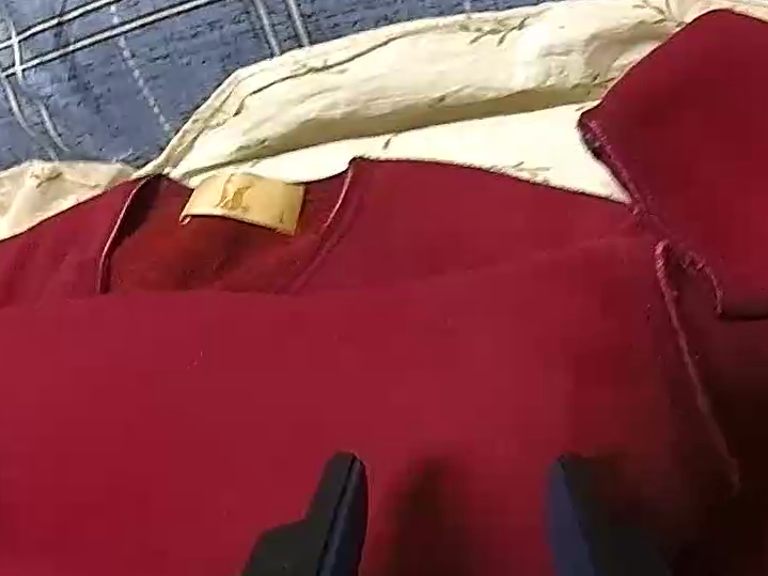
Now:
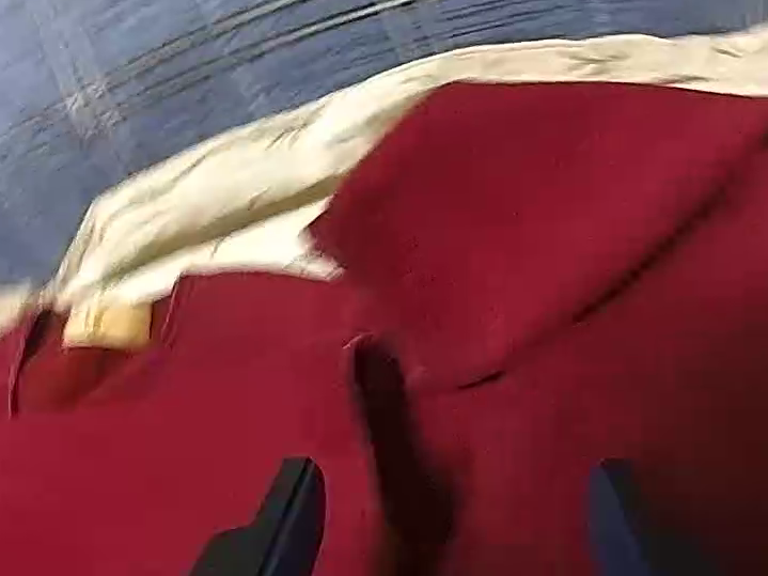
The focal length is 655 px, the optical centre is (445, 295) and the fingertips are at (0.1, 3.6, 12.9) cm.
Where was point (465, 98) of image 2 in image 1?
[740, 29]
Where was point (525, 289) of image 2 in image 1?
out of view
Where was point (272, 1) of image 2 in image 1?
out of view
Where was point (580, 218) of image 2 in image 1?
out of view
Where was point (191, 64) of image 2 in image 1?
out of view
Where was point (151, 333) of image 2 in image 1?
[301, 222]
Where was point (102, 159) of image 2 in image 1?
[258, 25]
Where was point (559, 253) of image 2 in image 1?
out of view
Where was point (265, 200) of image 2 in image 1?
[454, 100]
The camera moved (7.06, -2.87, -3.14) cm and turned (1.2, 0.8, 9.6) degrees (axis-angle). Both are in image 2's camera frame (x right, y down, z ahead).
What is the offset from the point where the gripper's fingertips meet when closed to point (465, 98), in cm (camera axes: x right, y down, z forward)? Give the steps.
In image 1: (740, 29)
Lens distortion: too large to triangulate
Depth by eye ≈ 21.7 cm
Right of the camera ≈ 0.7 cm
Down from the camera ≈ -6.7 cm
Offset = (right, down, depth) - fingertips = (0.7, -6.7, 21.7) - (0.1, 3.6, 12.9) = (0.6, -10.3, 8.8) cm
Would closing now pinch that exact spot? no
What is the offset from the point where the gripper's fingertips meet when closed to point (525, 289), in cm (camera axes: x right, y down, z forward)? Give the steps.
In image 1: out of view, so can't triangulate
Depth by eye ≈ 18.9 cm
Right of the camera = (x - centre x) * depth / focal length = (525 - 445) * 18.9 / 655 = 2.3 cm
Down from the camera = (y - centre y) * depth / focal length = (289 - 295) * 18.9 / 655 = -0.2 cm
Offset = (right, down, depth) - fingertips = (2.3, -0.2, 18.9) - (0.1, 3.6, 12.9) = (2.2, -3.8, 6.0) cm
Would closing now pinch that exact spot? no
